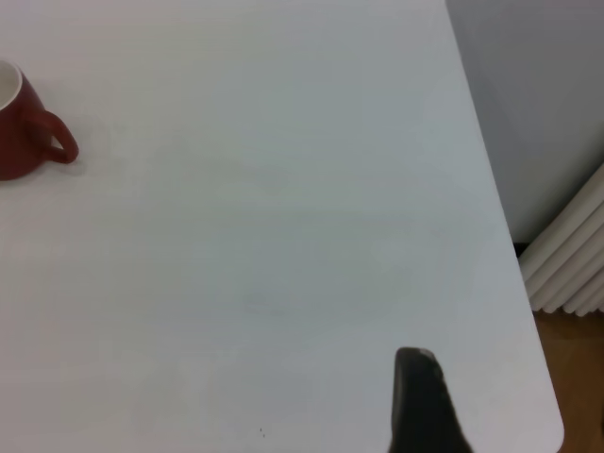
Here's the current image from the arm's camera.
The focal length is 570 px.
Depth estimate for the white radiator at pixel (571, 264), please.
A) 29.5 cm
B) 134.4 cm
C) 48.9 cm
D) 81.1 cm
B
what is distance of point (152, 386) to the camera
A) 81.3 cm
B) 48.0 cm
B
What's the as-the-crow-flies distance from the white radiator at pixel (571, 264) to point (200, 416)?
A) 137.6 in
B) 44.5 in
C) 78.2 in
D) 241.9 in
B
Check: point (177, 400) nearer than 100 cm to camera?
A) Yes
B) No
A
